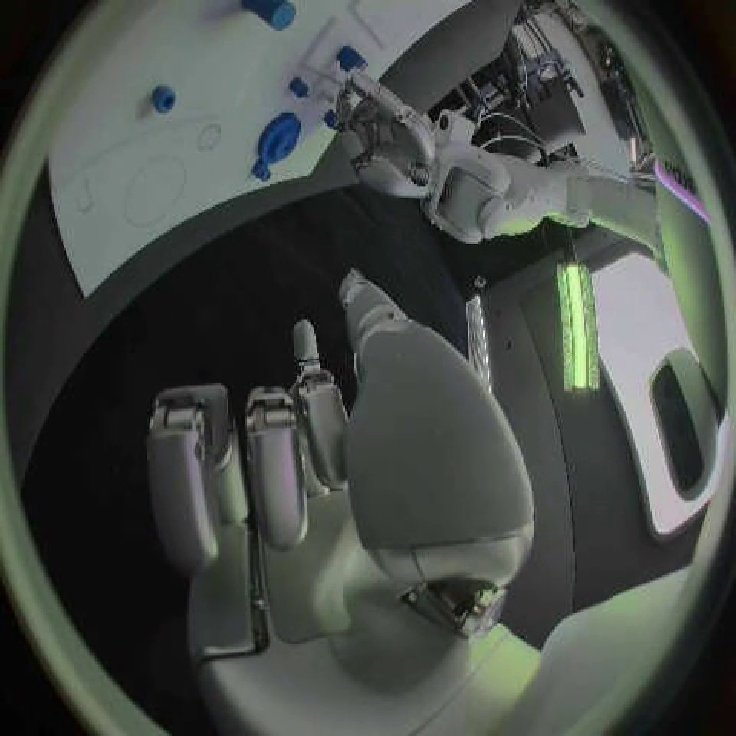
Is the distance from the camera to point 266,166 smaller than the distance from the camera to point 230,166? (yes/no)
no
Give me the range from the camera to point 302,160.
273 millimetres
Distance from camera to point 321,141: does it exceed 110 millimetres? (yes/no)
yes
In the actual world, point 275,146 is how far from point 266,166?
29 millimetres
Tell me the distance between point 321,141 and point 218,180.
189 millimetres
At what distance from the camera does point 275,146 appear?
178 millimetres
